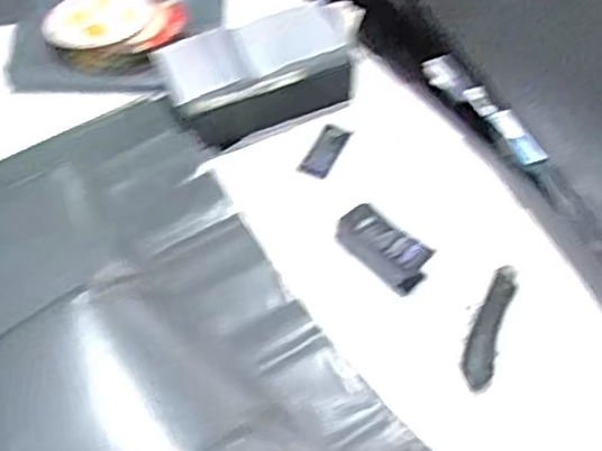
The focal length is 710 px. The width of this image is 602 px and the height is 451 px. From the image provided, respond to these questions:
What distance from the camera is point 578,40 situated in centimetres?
92.2

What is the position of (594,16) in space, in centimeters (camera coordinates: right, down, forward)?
(38.4, -27.4, 91.9)

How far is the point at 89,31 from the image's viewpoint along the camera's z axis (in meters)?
0.89

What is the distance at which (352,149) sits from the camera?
0.83 metres

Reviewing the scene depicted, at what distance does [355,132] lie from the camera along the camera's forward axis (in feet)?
2.76

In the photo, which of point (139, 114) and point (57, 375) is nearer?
point (57, 375)

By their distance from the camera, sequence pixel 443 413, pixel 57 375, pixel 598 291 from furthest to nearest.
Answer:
pixel 598 291
pixel 443 413
pixel 57 375

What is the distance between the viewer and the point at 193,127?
797mm

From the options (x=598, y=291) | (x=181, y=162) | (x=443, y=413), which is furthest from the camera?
(x=181, y=162)

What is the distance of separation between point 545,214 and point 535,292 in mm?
95

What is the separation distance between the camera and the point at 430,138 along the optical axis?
32.99 inches

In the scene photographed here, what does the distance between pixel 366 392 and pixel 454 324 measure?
0.13m

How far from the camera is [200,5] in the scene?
958mm

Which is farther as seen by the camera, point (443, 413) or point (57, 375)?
point (443, 413)

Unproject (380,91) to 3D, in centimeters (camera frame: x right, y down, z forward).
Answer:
(9.7, -16.5, 87.2)

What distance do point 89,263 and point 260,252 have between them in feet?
0.56

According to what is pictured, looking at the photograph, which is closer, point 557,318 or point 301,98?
point 557,318

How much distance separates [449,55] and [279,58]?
0.672ft

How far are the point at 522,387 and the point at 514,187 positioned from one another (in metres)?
0.23

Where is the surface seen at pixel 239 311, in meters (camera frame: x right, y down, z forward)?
(-0.056, 0.079, 0.657)

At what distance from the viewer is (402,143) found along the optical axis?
0.84 meters

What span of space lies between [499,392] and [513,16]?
0.55 meters

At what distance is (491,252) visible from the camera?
2.427 feet
